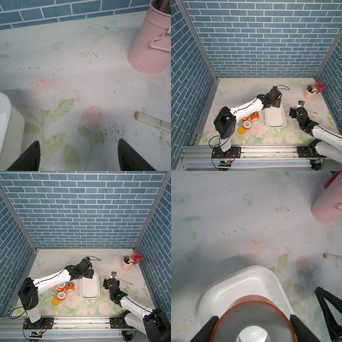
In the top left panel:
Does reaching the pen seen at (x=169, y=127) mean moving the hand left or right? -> right
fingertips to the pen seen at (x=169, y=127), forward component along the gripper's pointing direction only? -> ~2.4 inches
